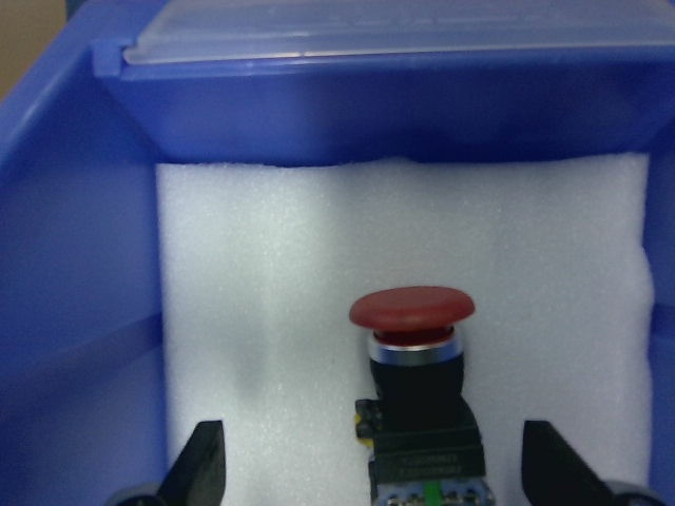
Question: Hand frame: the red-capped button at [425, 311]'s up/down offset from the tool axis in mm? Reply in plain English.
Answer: Looks like 43 millimeters up.

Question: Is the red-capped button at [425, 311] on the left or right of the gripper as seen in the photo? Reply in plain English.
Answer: Right, no doubt.

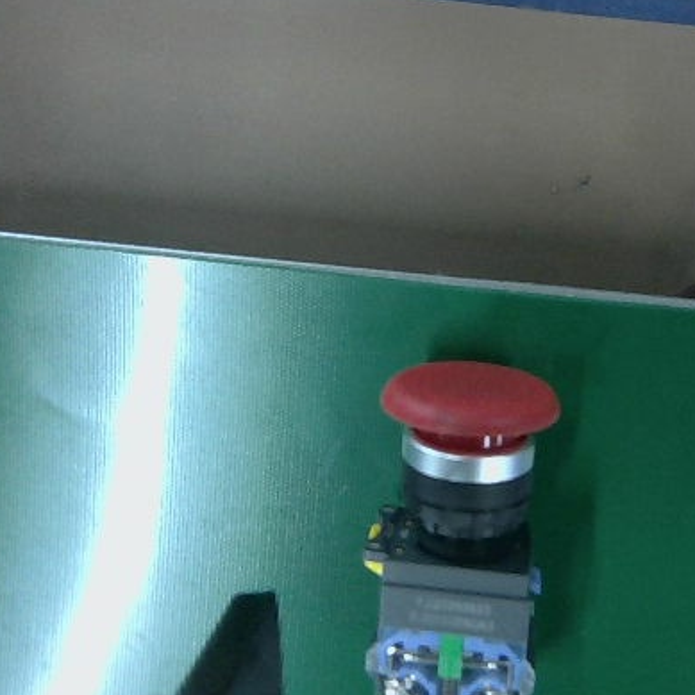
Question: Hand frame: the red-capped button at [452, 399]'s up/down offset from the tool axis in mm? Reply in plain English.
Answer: Looks like 35 millimeters up.

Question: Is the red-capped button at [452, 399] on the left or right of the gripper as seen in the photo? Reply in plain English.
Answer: Left, no doubt.

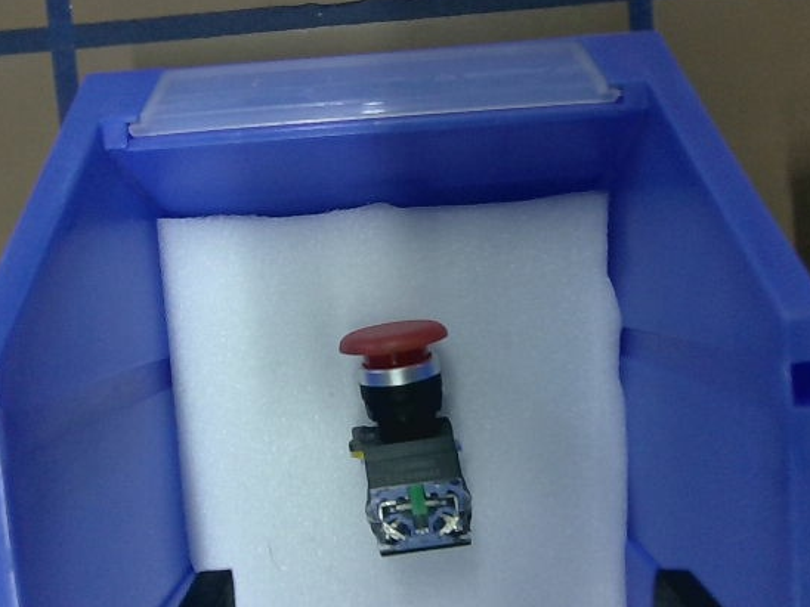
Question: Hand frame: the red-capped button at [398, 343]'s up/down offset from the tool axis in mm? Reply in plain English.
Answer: Looks like 48 millimeters up.

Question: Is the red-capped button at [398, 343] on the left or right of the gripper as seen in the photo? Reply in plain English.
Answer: Left, no doubt.

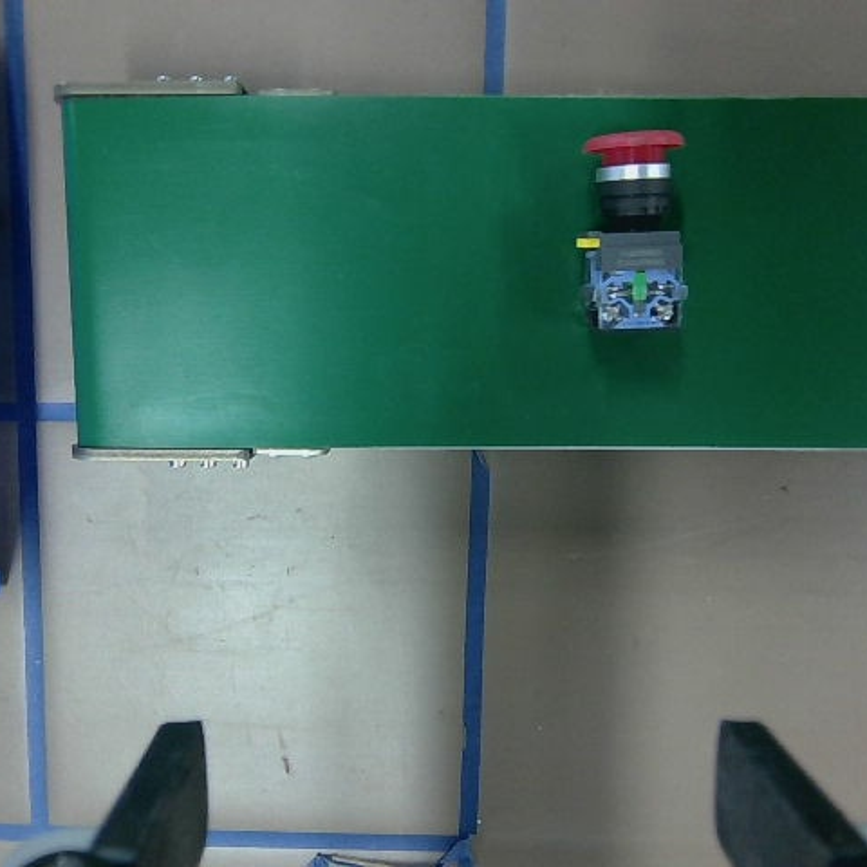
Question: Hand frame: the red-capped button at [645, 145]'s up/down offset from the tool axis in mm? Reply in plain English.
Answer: Looks like 155 millimeters up.

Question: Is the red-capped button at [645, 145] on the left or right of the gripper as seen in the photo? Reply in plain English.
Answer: Right, no doubt.

